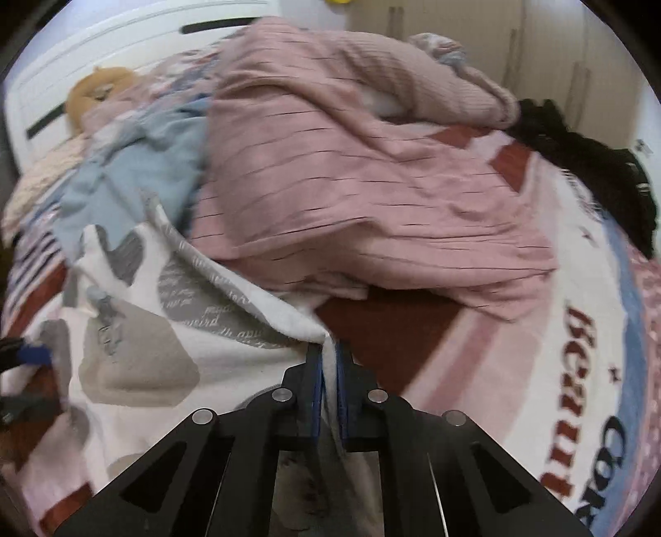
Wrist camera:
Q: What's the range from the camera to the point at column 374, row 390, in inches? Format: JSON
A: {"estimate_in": 3.1}
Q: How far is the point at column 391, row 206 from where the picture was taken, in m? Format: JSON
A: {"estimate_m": 0.140}
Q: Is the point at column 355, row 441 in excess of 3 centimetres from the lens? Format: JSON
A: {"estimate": true}
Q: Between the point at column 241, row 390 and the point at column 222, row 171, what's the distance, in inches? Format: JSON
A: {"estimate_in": 4.8}
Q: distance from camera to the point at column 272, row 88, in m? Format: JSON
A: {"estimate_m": 0.118}
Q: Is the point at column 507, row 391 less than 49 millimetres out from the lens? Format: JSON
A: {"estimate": false}
